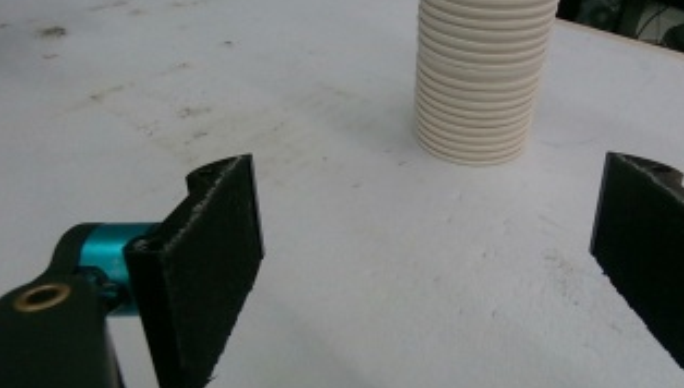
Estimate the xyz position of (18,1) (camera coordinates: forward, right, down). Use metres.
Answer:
(0.511, -0.320, -0.192)

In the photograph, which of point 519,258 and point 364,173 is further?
point 364,173

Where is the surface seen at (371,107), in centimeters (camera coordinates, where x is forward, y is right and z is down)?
(32.4, 2.1, -5.8)

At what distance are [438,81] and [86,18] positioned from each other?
37.6 cm

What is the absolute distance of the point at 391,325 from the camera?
189mm

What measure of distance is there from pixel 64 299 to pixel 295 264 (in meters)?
0.150

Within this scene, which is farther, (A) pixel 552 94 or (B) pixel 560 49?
(B) pixel 560 49

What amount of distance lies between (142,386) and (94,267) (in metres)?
0.112

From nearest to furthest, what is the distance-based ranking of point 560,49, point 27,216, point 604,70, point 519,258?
point 519,258
point 27,216
point 604,70
point 560,49

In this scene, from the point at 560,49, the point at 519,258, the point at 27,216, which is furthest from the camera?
the point at 560,49

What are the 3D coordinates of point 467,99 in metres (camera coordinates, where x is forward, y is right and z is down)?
(0.246, 0.067, -0.050)

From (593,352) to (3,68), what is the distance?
1.452 ft

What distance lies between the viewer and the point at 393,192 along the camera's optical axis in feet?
0.831

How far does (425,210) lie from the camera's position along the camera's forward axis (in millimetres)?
241

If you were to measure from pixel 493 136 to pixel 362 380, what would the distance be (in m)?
0.152

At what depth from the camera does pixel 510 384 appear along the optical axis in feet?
0.545

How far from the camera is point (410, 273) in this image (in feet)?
0.686

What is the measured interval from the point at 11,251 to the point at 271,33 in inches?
10.85

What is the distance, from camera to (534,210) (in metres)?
0.237

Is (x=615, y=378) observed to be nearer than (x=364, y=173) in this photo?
Yes

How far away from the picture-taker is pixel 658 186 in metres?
0.085

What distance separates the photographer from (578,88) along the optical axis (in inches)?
13.31

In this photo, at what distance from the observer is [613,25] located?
1516 mm
